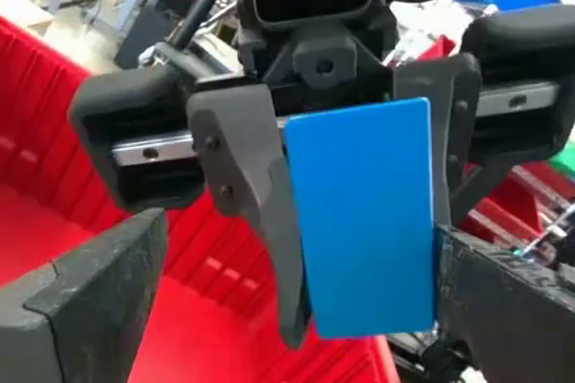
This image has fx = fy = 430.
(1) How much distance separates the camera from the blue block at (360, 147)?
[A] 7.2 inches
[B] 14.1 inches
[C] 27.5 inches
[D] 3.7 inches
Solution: [D]
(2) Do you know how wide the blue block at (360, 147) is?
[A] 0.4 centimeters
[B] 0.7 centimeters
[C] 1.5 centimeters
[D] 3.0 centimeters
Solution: [D]
